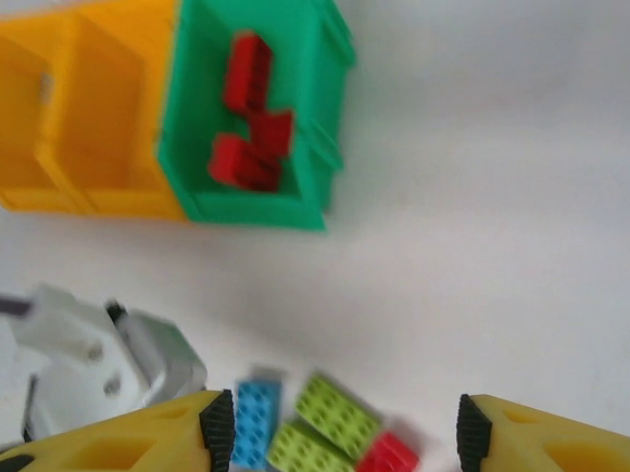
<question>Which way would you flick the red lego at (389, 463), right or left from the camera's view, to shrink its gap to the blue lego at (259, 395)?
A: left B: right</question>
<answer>A</answer>
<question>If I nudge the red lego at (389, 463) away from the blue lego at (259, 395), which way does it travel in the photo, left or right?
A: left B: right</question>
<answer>B</answer>
